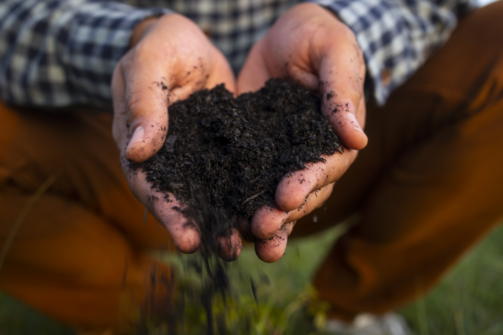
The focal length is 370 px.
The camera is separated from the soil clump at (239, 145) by 222 millimeters.
